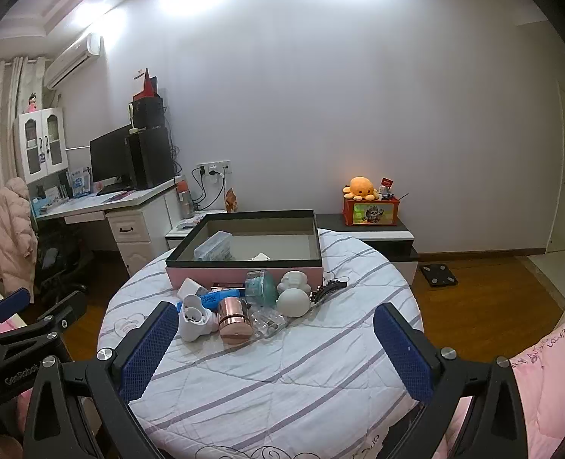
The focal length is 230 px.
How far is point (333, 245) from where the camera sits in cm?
51.7

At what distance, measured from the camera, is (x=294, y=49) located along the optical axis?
3.762 feet

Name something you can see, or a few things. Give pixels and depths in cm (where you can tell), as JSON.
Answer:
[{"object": "copper cup", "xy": [234, 316], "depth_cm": 28.9}, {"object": "pink box", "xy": [244, 272]}, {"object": "round table", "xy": [279, 377], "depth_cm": 23.6}]

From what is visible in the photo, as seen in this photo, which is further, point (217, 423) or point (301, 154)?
point (301, 154)

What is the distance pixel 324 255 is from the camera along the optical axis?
485 mm

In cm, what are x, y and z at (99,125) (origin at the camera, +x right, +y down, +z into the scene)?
(-157.0, -92.6, 141.1)

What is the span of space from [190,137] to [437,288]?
1992 mm

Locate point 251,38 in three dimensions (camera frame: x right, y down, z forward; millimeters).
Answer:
(-186, -1235, 1126)

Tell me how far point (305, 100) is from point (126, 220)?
4.193 ft

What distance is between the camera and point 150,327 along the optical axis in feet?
0.255

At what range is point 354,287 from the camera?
1.251 feet

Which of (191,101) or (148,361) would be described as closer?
(148,361)

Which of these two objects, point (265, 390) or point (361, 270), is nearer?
point (265, 390)

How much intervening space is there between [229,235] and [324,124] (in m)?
1.157

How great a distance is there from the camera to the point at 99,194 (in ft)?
4.636

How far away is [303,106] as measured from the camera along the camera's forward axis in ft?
4.283

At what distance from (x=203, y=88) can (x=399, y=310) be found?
5.263ft

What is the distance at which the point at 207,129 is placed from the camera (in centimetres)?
140.8
